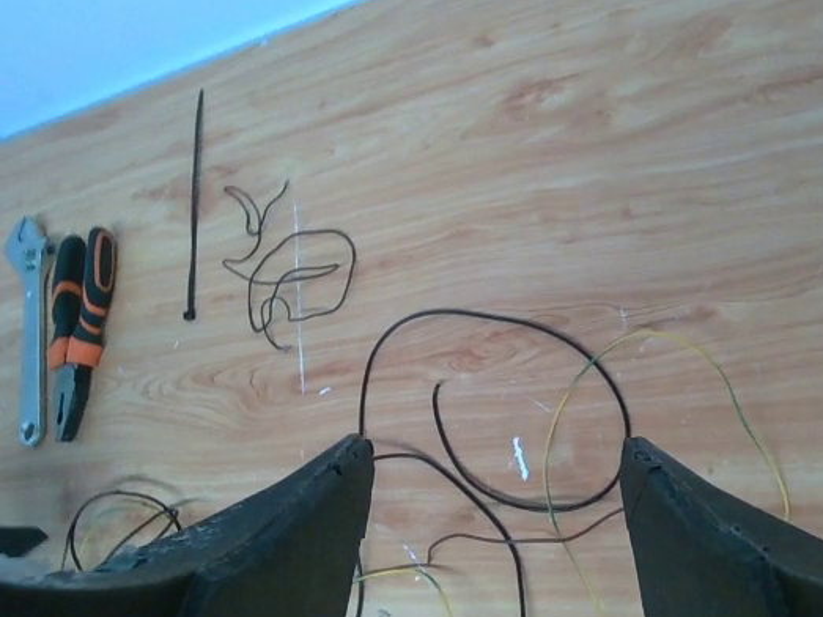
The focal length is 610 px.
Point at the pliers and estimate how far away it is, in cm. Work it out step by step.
Pixel: (85, 265)
Opposite edges: (60, 439), (90, 232)
Span in the image = sqrt((90 - 60)**2 + (439 - 232)**2) = 209 px
Actual span ~ 18.9 cm
Distance from the camera = focal length * actual span / span in the image = 610 * 18.9 / 209 = 55.2 cm
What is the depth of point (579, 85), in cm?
42.3
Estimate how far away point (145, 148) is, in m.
0.597
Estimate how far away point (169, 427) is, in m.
0.484
